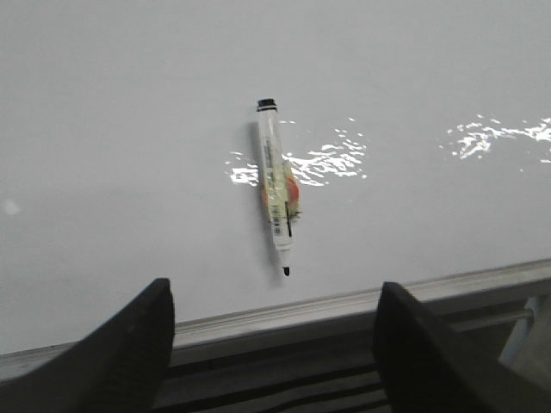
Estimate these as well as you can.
the marker measured width: 17 mm
distance camera to the marker: 315 mm
physical length of the marker: 133 mm
